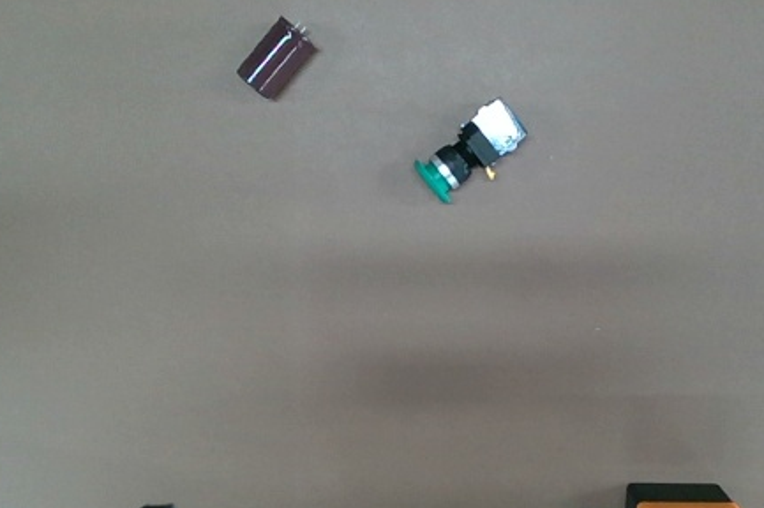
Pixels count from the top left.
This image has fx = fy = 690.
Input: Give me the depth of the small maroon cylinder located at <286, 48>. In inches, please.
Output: Its depth is about 18.5 in.
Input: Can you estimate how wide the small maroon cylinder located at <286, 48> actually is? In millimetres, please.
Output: 30 mm, roughly.
